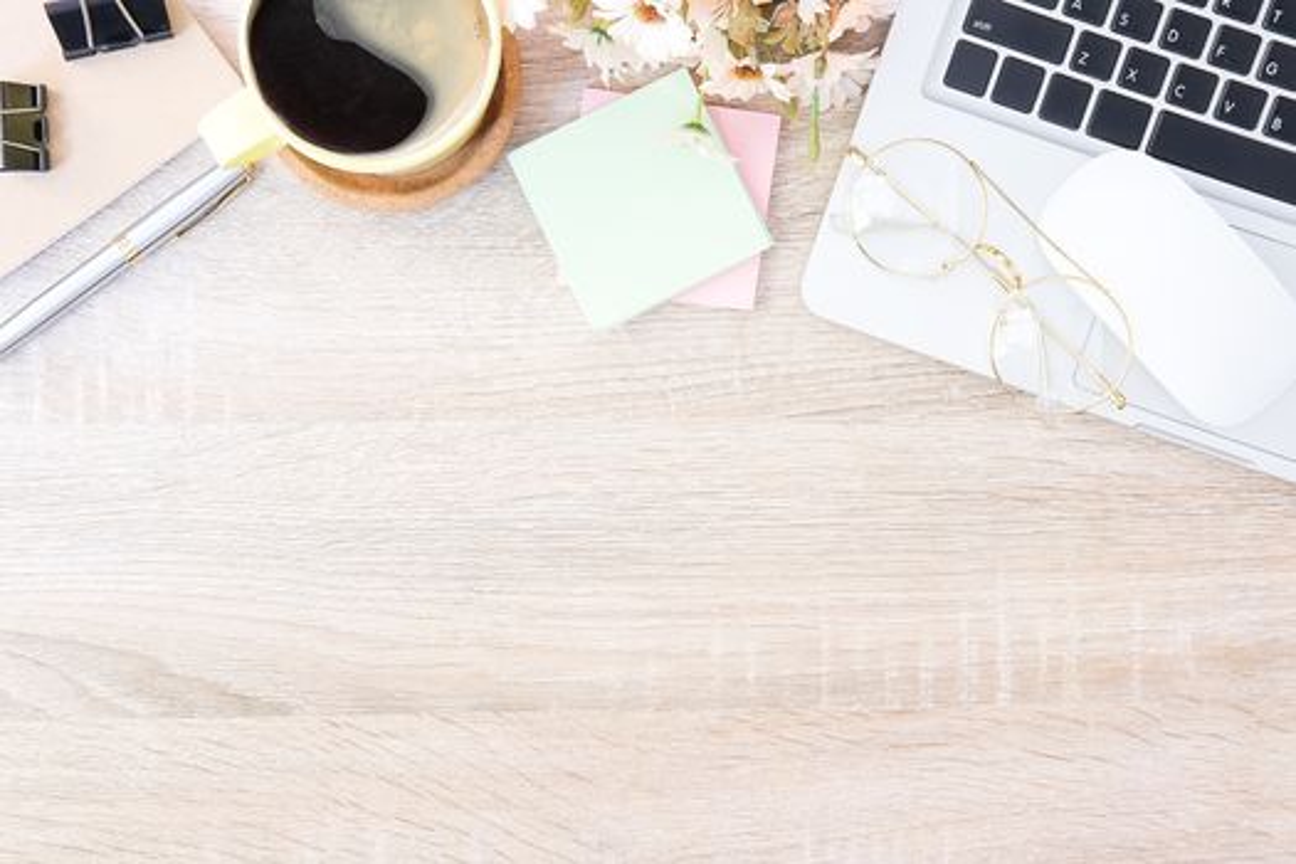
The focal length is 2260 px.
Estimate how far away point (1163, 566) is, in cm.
87.4
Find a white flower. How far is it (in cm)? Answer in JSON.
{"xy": [734, 72], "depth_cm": 83.8}
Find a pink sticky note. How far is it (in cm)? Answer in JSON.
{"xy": [756, 178], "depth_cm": 86.8}
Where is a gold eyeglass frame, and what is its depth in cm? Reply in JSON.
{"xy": [998, 267], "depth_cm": 85.5}
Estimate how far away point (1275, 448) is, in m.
0.853
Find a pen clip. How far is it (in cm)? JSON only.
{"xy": [213, 206], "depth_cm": 86.4}
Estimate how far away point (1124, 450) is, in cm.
87.2
